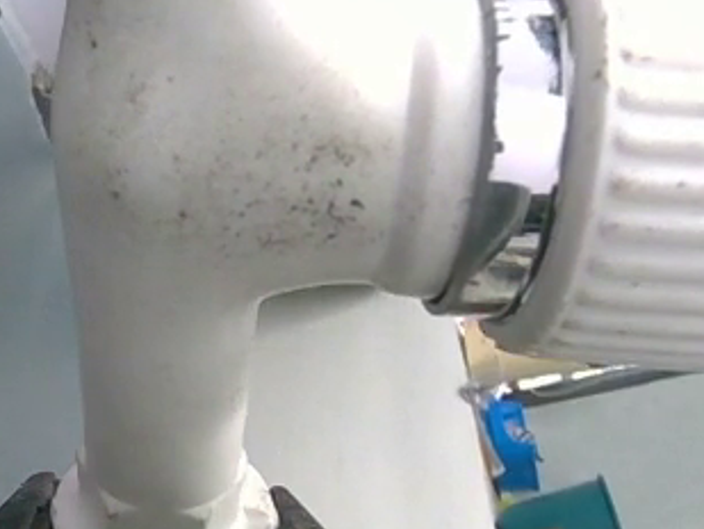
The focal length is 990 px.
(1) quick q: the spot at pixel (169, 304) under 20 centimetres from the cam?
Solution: yes
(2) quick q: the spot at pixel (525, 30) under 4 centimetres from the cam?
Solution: no
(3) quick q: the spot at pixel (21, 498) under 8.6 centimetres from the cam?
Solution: no
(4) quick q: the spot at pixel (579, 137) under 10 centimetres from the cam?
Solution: yes
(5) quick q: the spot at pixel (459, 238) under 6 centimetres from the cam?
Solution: no
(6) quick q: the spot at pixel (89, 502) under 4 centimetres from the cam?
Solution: no
